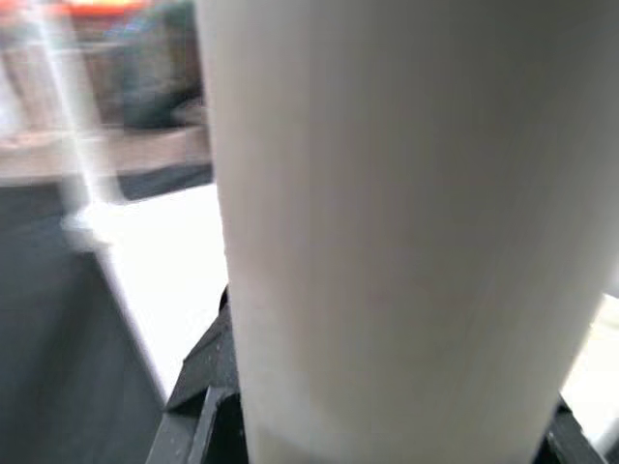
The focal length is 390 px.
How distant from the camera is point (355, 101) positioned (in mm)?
39

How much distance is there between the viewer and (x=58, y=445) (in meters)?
0.23

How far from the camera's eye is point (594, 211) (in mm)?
43

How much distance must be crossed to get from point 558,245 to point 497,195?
11 mm

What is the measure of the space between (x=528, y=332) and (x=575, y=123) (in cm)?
2.6

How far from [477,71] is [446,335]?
31mm

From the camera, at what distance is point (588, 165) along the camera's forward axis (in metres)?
0.04

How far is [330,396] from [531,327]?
0.094 feet

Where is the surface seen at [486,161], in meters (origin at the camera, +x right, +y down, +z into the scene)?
(0.018, -0.007, 0.039)

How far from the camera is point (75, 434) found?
0.24 metres

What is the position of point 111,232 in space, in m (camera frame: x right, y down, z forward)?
(-0.210, 0.006, 0.410)

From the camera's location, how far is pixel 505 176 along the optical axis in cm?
4.0

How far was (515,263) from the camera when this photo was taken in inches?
1.73

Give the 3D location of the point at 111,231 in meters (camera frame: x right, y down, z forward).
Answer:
(-0.210, 0.005, 0.411)

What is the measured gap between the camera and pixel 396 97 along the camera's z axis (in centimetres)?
3.8

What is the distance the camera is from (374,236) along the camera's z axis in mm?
44

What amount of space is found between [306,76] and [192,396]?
0.172 feet

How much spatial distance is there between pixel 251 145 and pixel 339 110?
0.46 inches
